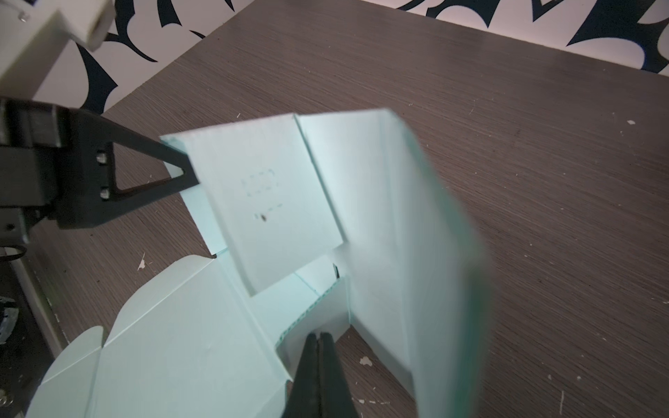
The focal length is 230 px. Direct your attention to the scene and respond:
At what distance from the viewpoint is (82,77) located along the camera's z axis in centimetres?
45.0

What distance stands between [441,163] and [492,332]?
0.180m

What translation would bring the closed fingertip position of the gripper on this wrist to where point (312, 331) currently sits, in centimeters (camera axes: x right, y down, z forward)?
(-0.2, -0.5, 0.0)

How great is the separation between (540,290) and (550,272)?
0.022 m

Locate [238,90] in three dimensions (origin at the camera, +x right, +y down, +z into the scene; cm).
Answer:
(-14.3, -20.2, 41.6)

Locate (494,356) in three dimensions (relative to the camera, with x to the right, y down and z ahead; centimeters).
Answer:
(15.3, 11.8, 20.4)

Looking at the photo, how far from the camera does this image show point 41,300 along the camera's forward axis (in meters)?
0.282

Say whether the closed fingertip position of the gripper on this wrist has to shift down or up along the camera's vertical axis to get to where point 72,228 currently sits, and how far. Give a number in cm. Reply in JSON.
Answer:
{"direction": "up", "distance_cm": 4.1}

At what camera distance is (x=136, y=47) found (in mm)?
490

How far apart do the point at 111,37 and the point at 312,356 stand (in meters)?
0.661

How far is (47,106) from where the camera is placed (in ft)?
0.384

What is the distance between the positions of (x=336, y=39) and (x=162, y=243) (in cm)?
44.2

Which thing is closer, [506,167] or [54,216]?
[54,216]

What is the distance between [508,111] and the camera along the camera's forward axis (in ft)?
1.048

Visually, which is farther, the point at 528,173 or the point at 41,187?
the point at 528,173

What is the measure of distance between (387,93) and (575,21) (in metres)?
0.303

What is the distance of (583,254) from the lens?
23.0 cm

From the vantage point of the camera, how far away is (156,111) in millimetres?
422

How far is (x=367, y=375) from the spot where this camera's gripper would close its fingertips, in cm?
15.1

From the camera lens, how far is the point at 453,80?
359 mm

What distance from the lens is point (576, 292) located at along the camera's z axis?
0.711 ft

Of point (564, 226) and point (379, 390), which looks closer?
point (379, 390)

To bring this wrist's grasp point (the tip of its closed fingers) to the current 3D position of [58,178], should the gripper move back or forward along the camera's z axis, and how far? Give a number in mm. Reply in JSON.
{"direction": "forward", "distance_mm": 41}

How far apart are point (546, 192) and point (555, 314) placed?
0.127 meters

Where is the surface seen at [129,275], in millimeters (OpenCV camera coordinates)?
(-231, 72, 284)

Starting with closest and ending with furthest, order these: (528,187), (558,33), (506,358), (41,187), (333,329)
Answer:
(333,329) → (41,187) → (506,358) → (528,187) → (558,33)

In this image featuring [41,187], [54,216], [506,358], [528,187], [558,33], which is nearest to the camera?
[41,187]
